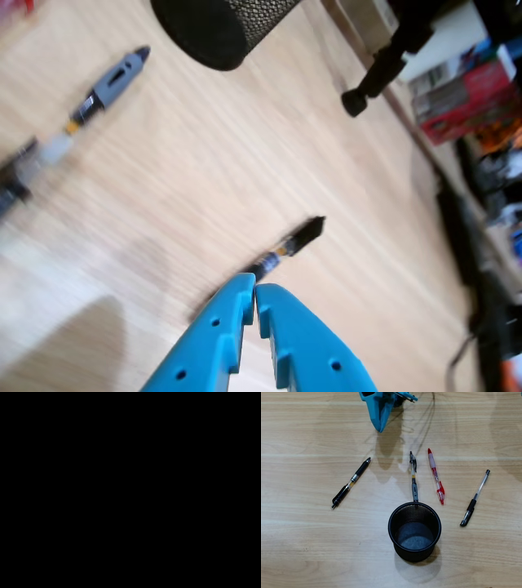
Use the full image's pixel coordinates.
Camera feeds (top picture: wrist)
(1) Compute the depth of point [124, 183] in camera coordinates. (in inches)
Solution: 5.8
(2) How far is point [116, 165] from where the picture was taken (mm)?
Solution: 148
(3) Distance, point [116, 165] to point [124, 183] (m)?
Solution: 0.010
